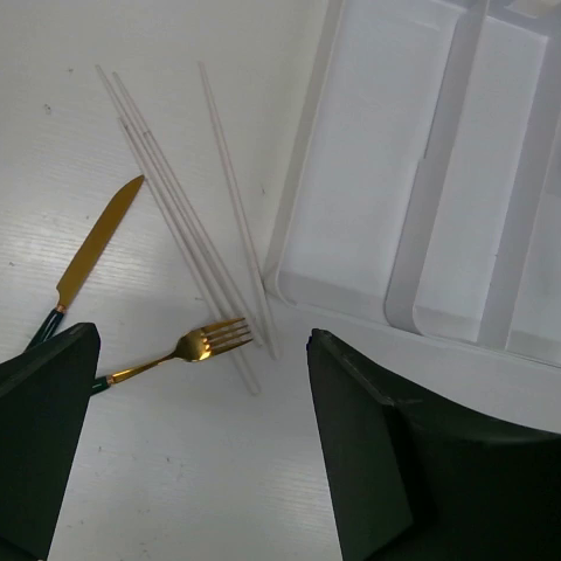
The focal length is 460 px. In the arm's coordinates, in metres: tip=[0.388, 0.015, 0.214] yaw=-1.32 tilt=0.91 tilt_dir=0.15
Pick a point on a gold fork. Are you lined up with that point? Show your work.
Gold fork: pixel (214, 339)
Spot straight below the gripper: (178, 313)
Gap right in the image: about 0.027 m
Gap up in the image: about -0.020 m
Image right, in the arm's axes = (cos(yaw), sin(yaw)) = (cos(-1.32), sin(-1.32)) = (0.248, -0.969)
Image up, in the arm's axes = (-sin(yaw), cos(yaw)) = (0.969, 0.248)
Move = gap right * image right + gap up * image up = 0.027 * (0.248, -0.969) + (-0.020) * (0.969, 0.248) = (-0.013, -0.031) m
Goal = tip + move = (0.388, 0.015) + (-0.013, -0.031) = (0.375, -0.016) m
Length of the move = sqrt((-0.013)^2 + (-0.031)^2) = 0.034 m
Lined up (within 0.02 m)? 0.034 >= 0.02, so no
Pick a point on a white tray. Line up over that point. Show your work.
White tray: pixel (435, 216)
Spot straight below the gripper: (178, 313)
Gap right in the image: about 0.198 m
Gap up in the image: about 0.075 m
Image right, in the arm's axes = (cos(yaw), sin(yaw)) = (cos(-1.32), sin(-1.32)) = (0.248, -0.969)
Image up, in the arm's axes = (-sin(yaw), cos(yaw)) = (0.969, 0.248)
Move = gap right * image right + gap up * image up = 0.198 * (0.248, -0.969) + 0.075 * (0.969, 0.248) = (0.122, -0.173) m
Goal = tip + move = (0.388, 0.015) + (0.122, -0.173) = (0.510, -0.158) m
Length of the move = sqrt(0.122^2 + (-0.173)^2) = 0.212 m
Lined up to begin with (within 0.02 m)? 0.212 >= 0.02, so no
